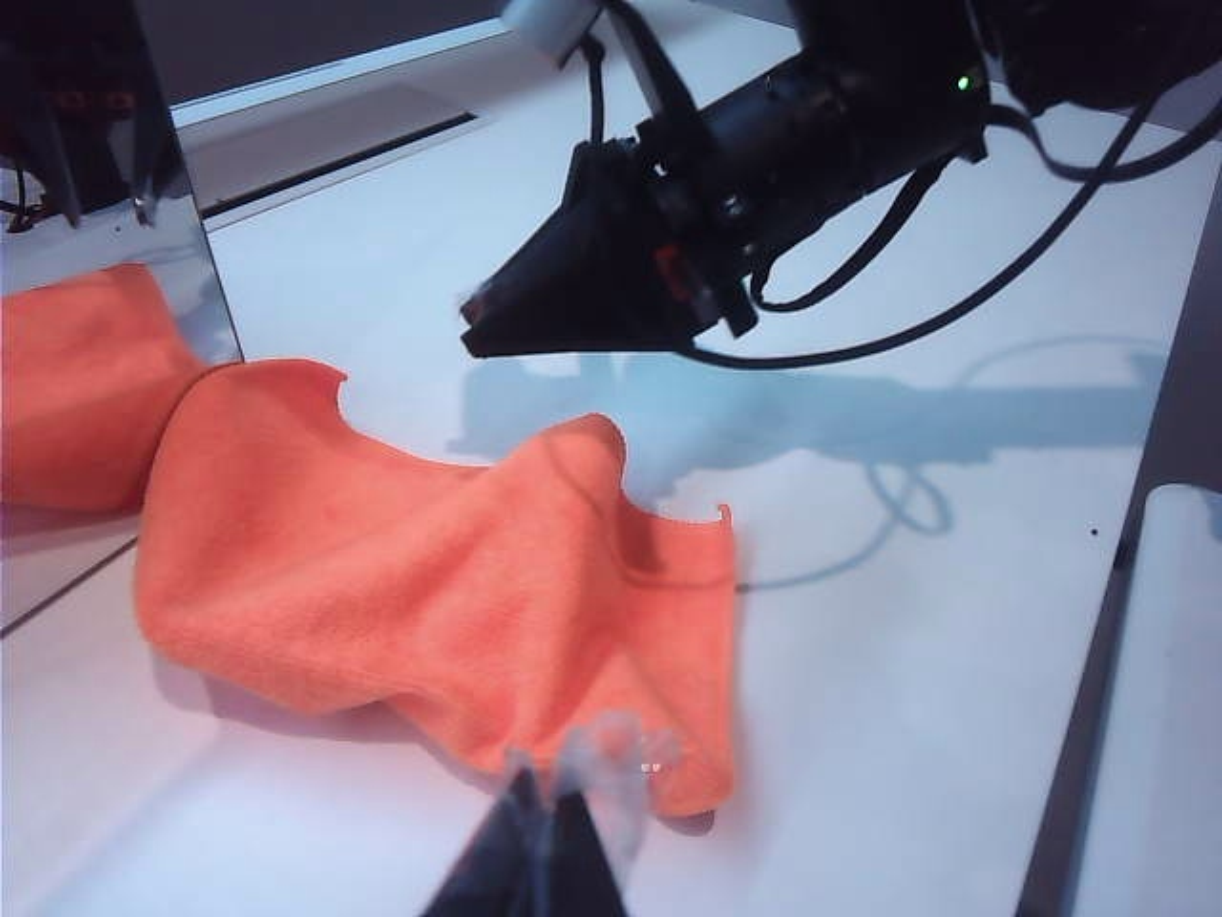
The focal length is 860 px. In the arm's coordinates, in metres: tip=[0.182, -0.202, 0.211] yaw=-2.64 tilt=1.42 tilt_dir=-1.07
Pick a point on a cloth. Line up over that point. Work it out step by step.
Cloth: pixel (325, 568)
Going straight down, the gripper lands: below the image
Gap right in the image ~ -0.097 m
Gap up in the image ~ 0.166 m
Image right, in the arm's axes = (cos(yaw), sin(yaw)) = (cos(-2.64), sin(-2.64)) = (-0.877, -0.481)
Image up, in the arm's axes = (-sin(yaw), cos(yaw)) = (0.481, -0.877)
Move = gap right * image right + gap up * image up = -0.097 * (-0.877, -0.481) + 0.166 * (0.481, -0.877) = (0.165, -0.099) m
New position = tip + move = (0.182, -0.202) + (0.165, -0.099) = (0.347, -0.301) m
Distance to move = sqrt(0.165**2 + (-0.099)**2) = 0.192 m
Already lined up (within 0.02 m)? 0.192 >= 0.02, so no
